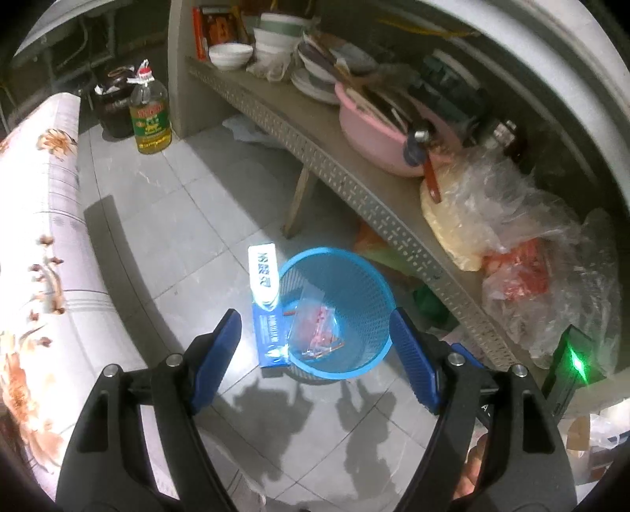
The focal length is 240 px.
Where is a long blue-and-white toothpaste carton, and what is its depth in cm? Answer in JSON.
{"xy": [272, 344], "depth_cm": 36.9}
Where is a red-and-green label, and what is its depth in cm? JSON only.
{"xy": [149, 119], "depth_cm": 62.6}
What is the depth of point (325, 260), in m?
0.508
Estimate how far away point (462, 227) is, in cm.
31.9
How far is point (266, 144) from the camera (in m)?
0.883
